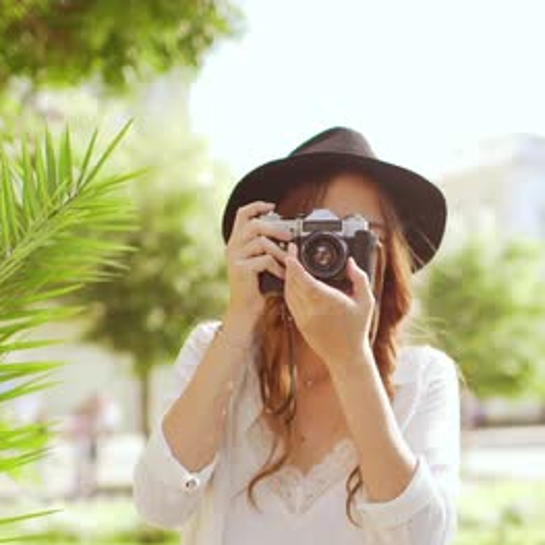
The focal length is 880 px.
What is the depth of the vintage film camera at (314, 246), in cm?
151.8
